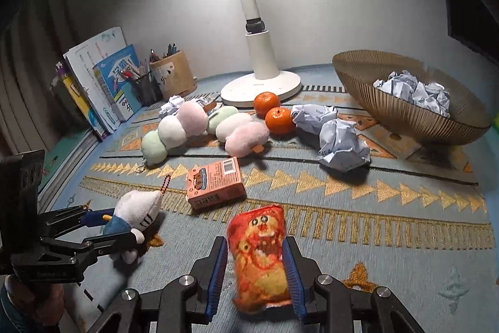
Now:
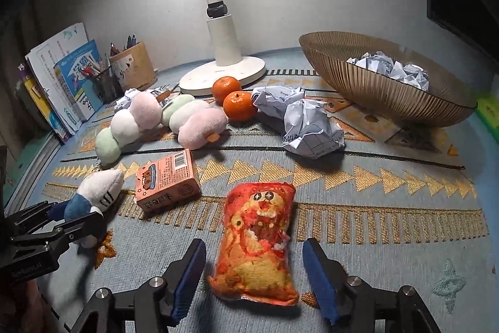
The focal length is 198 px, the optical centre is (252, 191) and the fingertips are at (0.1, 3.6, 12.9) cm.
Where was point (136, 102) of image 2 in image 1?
[184, 111]
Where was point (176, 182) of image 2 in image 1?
[226, 185]
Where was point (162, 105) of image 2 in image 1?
[208, 114]
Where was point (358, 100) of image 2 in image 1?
[383, 121]
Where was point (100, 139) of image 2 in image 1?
[147, 142]
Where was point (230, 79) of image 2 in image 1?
[270, 94]
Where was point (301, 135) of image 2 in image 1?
[334, 150]
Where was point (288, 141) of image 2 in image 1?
[322, 155]
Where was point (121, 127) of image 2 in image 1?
[168, 132]
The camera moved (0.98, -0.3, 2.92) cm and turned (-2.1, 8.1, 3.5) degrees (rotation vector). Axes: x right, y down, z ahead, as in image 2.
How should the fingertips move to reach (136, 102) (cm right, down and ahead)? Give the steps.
Same point in image 1: (184, 111)
Lens distortion: too large to triangulate
Estimated depth: about 19.8 cm
Right of the camera: about -14.6 cm
Down from the camera: about -11.1 cm
From the fingertips = (right, down, depth) - fingertips = (-14.6, -11.1, 19.8) - (0.1, 3.6, 12.9) = (-14.7, -14.7, 6.9) cm
Between the fingers? no
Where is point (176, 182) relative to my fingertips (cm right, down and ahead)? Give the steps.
Same point in image 1: (226, 185)
Lens distortion: too large to triangulate
Estimated depth: about 14.8 cm
Right of the camera: about -6.0 cm
Down from the camera: about -0.7 cm
From the fingertips = (right, down, depth) - fingertips = (-6.0, -0.7, 14.8) - (0.1, 3.6, 12.9) = (-6.1, -4.3, 1.9) cm
Between the fingers? no
